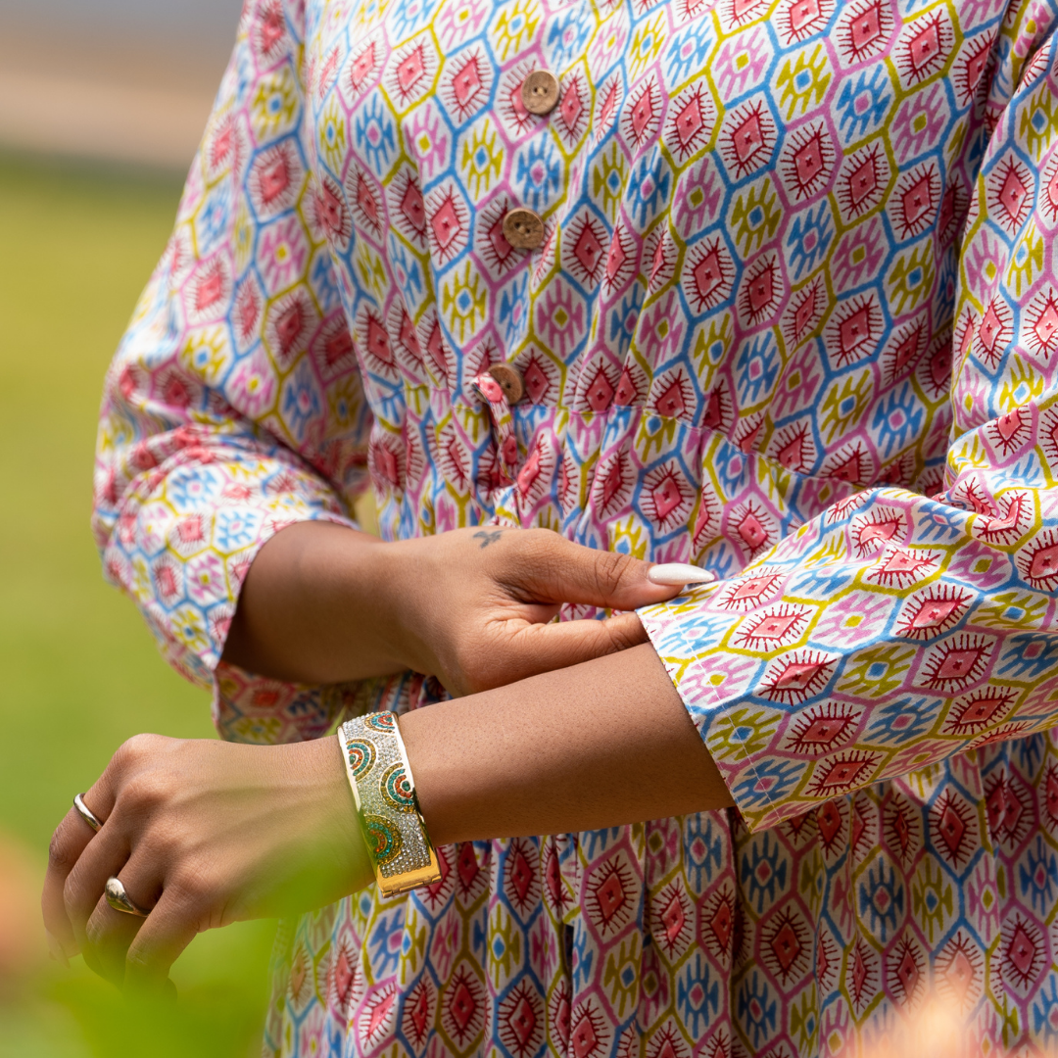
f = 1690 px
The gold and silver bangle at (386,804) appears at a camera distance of 23.4 inches.
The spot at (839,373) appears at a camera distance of 26.2 inches.
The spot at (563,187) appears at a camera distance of 27.1 inches.
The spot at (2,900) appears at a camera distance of 14.9 inches.
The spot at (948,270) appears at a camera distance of 25.6 inches.
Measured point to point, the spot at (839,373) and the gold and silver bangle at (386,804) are 9.6 inches apart.
